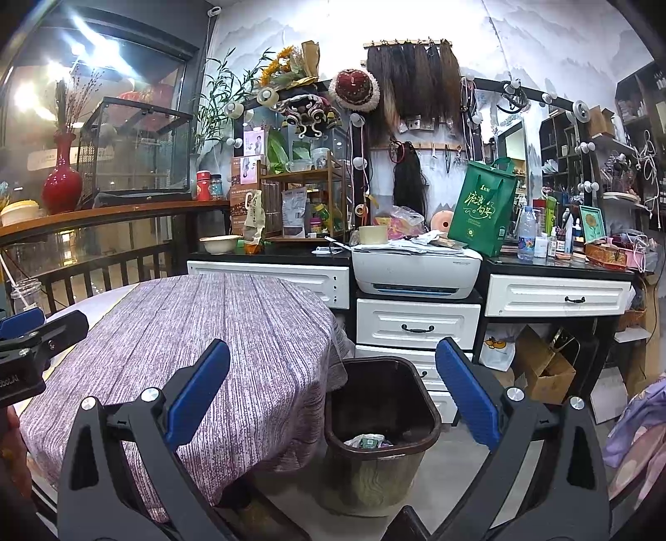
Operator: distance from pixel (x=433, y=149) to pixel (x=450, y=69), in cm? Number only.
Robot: 45.1
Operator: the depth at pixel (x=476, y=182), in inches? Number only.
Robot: 30.4
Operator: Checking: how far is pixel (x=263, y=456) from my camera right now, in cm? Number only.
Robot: 20.5
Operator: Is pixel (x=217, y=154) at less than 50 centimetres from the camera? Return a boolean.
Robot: false
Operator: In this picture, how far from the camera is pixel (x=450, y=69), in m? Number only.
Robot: 0.851
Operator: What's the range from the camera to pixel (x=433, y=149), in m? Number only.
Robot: 1.041
